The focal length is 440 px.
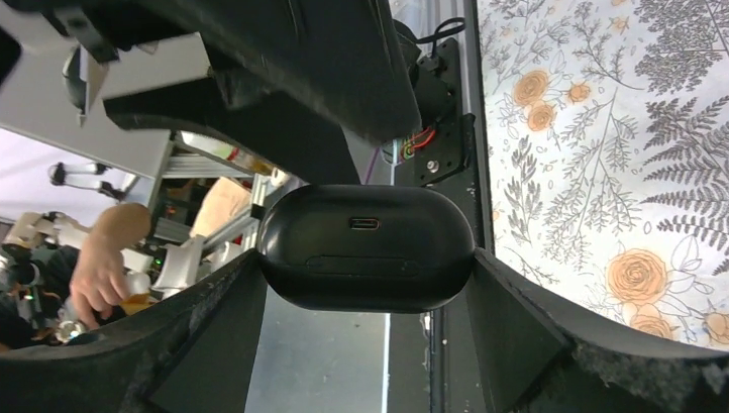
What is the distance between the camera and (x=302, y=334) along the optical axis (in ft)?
1.987

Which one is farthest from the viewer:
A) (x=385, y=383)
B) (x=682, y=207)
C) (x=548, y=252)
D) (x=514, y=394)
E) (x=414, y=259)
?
(x=385, y=383)

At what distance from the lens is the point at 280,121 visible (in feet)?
0.668

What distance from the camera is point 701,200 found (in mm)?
286

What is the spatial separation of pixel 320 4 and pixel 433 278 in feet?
0.261

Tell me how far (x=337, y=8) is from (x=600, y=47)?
366 millimetres

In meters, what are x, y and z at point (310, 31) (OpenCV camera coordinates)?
(-0.013, -0.043, 0.106)

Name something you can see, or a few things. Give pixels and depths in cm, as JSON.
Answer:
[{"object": "case", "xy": [366, 235], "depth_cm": 12.6}]

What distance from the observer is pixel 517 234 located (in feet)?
1.283

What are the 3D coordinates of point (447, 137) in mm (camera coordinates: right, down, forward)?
(95, -78, 497)

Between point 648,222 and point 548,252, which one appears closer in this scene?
point 648,222

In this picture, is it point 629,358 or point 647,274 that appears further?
point 647,274

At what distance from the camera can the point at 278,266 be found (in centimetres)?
12.8

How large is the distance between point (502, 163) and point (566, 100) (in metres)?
0.082

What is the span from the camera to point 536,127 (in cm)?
41.3

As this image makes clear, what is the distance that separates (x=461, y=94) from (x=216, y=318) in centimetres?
46.8

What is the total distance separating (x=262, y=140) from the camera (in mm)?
200

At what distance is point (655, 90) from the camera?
1.095ft
